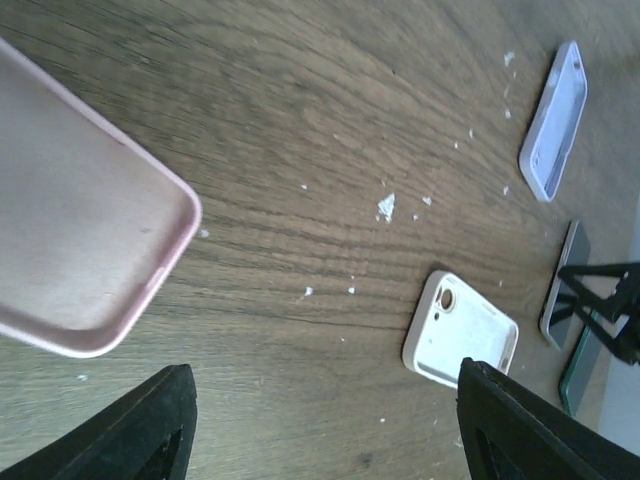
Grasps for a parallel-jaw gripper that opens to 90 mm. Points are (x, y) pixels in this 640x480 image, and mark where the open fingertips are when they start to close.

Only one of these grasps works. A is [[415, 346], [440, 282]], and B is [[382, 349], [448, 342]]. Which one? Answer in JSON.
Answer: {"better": "B", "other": "slips"}

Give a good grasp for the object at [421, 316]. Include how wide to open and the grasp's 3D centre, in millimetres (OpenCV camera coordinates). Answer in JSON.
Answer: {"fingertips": [[448, 393], [480, 290]], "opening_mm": 90, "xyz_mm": [118, 81, 326]}

